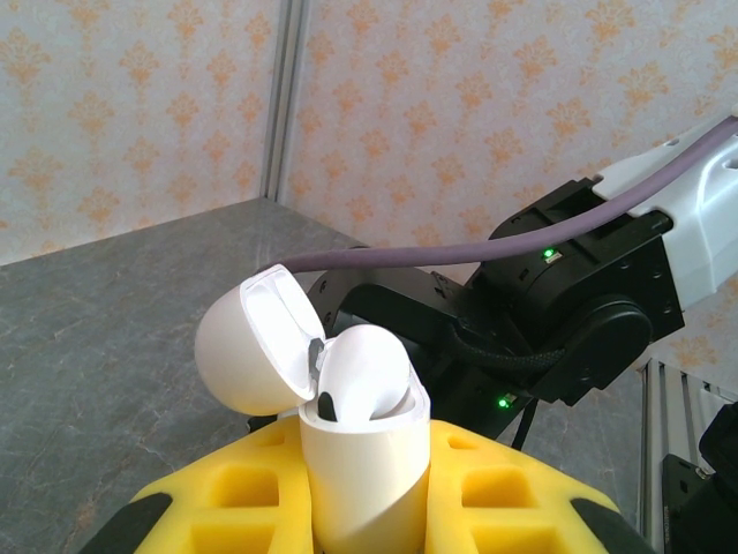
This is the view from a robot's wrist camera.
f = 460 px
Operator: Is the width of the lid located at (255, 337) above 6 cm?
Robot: no
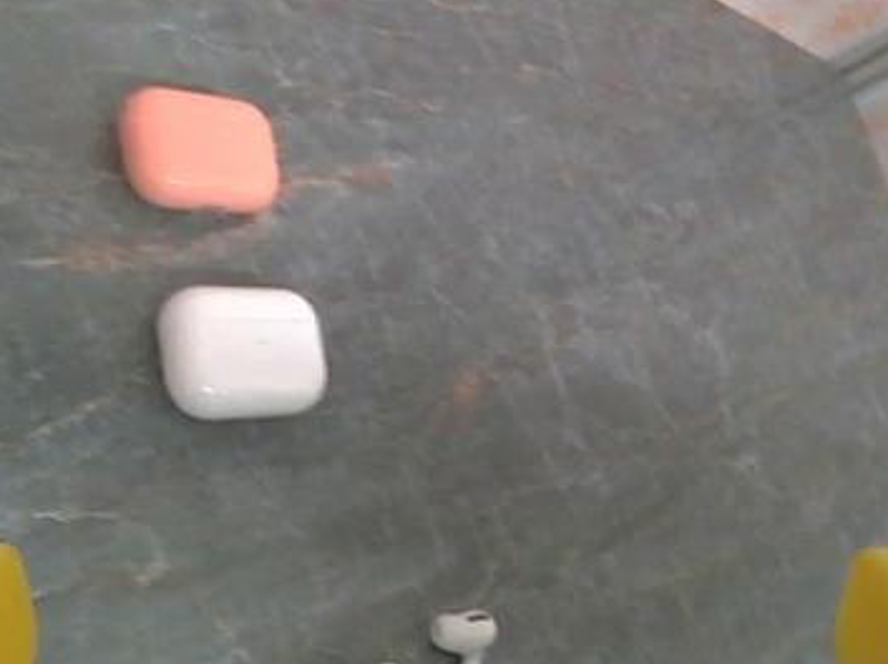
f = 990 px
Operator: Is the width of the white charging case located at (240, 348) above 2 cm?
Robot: yes
